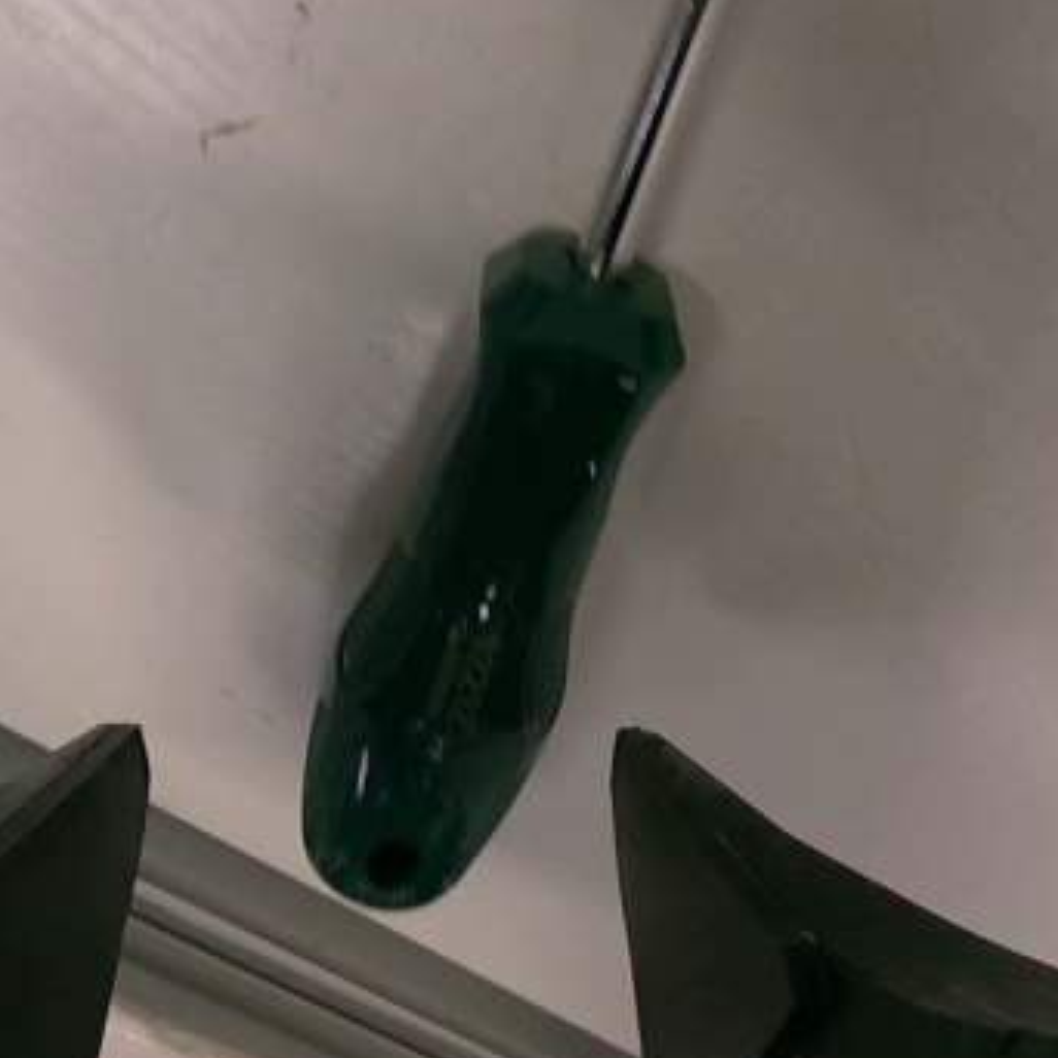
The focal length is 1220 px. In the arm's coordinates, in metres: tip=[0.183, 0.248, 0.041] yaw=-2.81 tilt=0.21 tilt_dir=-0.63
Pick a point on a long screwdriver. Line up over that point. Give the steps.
Long screwdriver: pixel (487, 595)
Where the gripper would land: (377, 733)
Gap right in the image ≈ 0.012 m
Gap up in the image ≈ 0.020 m
Image right, in the arm's axes = (cos(yaw), sin(yaw)) = (cos(-2.81), sin(-2.81)) = (-0.946, -0.326)
Image up, in the arm's axes = (-sin(yaw), cos(yaw)) = (0.326, -0.946)
Move = gap right * image right + gap up * image up = 0.012 * (-0.946, -0.326) + 0.020 * (0.326, -0.946) = (-0.005, -0.023) m
New position = tip + move = (0.183, 0.248) + (-0.005, -0.023) = (0.178, 0.225) m
Distance to move = sqrt((-0.005)^2 + (-0.023)^2) = 0.024 m
Lined up before the move (within 0.02 m)? 0.024 >= 0.02, so no
